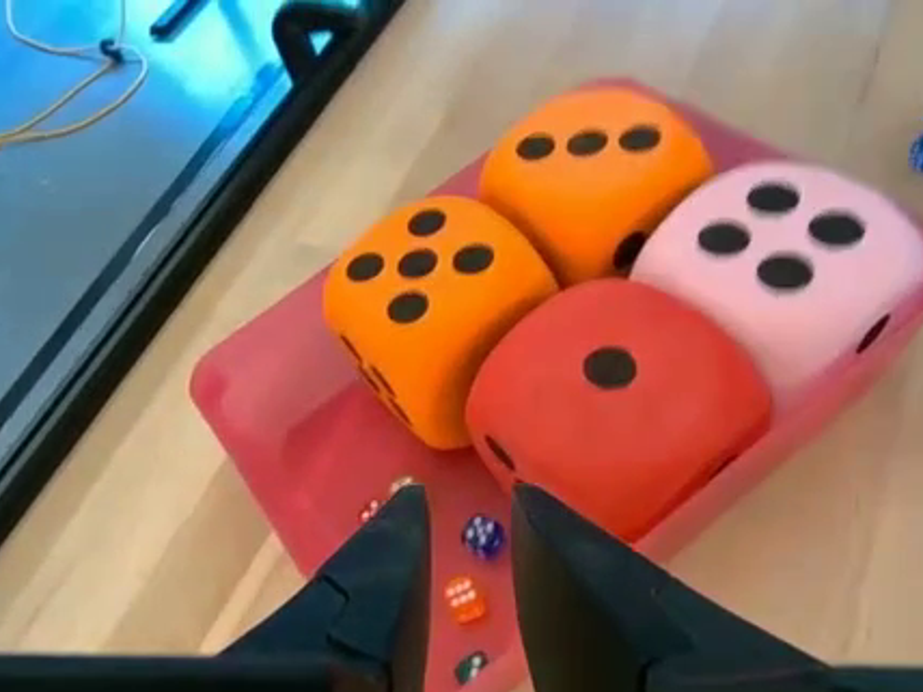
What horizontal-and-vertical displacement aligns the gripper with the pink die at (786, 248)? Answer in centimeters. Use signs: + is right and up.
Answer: +12.7, +2.0
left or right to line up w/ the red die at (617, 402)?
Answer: right
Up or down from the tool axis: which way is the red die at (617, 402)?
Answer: down
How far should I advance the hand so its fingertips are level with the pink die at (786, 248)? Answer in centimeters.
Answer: 15.2
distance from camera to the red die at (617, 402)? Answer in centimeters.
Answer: 22.5
